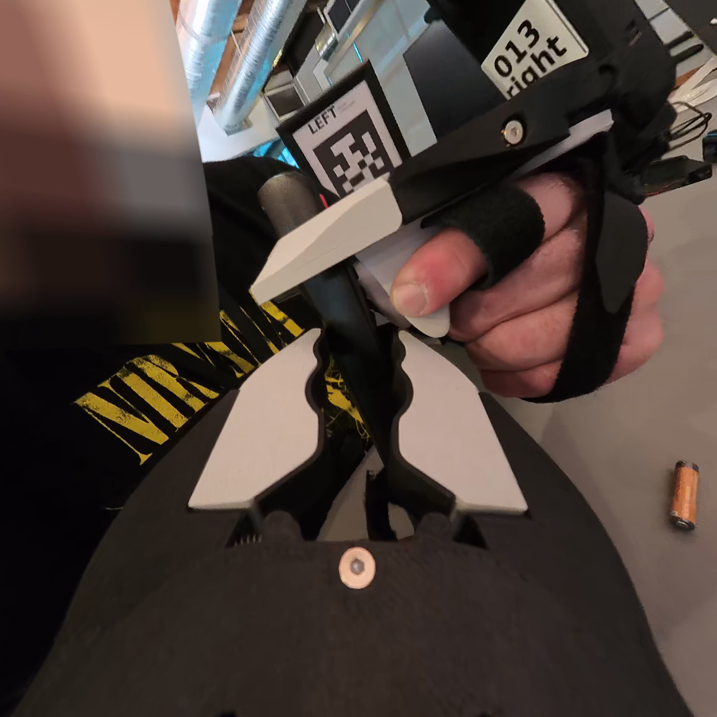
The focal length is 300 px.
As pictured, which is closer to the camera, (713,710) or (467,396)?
(467,396)

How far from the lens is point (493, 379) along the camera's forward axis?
15.2 cm

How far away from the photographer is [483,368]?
154mm

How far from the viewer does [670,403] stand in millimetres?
238

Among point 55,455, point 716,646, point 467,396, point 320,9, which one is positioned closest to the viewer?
point 467,396

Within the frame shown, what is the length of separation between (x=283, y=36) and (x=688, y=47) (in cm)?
368.8

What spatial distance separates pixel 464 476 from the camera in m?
0.069

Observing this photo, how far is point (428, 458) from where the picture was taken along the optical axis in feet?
0.239

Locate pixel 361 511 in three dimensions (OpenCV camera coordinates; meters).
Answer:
(0.003, 0.161, 0.316)

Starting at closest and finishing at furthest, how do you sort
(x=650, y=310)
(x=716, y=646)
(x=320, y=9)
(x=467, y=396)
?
(x=467, y=396), (x=650, y=310), (x=716, y=646), (x=320, y=9)

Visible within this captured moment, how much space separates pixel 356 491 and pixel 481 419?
29.2cm

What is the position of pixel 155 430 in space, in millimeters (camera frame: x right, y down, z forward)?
(-177, 62, 261)

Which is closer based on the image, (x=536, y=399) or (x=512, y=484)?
(x=512, y=484)

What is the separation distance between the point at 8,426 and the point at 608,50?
0.389 metres

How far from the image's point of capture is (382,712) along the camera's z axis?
0.120 ft

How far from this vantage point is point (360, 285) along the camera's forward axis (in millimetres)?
119

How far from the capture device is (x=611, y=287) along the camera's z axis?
10.5 cm

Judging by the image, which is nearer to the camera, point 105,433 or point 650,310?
point 650,310

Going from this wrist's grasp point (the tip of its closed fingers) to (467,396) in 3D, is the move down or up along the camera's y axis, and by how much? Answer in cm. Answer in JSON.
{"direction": "down", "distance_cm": 2.0}

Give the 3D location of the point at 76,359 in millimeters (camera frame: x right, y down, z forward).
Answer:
(-224, 1, 240)

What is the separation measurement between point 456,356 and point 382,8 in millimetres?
5499

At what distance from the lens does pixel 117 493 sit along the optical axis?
0.797ft

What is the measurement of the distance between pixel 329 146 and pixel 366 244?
0.744 metres

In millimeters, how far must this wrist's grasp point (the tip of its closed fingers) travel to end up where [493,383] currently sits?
72

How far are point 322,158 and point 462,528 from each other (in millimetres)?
807

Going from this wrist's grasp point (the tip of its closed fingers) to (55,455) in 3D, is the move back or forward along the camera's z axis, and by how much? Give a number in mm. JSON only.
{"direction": "forward", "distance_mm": 80}

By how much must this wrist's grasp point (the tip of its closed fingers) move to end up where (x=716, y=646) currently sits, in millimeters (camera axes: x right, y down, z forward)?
(172, 147, 0)
